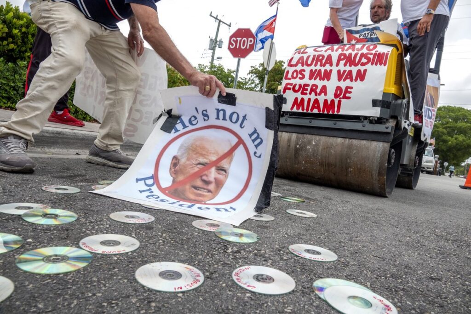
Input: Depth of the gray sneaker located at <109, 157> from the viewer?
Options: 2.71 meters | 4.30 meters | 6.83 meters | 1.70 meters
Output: 1.70 meters
